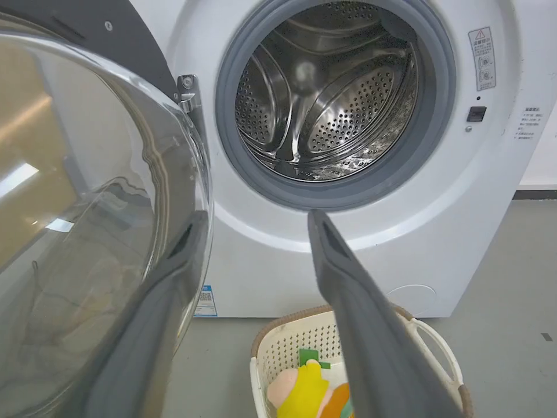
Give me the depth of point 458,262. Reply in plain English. I'd say 55.2 centimetres.
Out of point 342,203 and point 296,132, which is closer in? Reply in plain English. Point 342,203 is in front.
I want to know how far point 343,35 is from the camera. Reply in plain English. Approximately 63.7 centimetres.
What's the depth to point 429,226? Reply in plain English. The camera is 50.2 centimetres from point 429,226.
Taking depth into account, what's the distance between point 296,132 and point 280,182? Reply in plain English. Somewhere around 35.6 centimetres.
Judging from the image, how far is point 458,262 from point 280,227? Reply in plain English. They're about 34.5 centimetres apart.
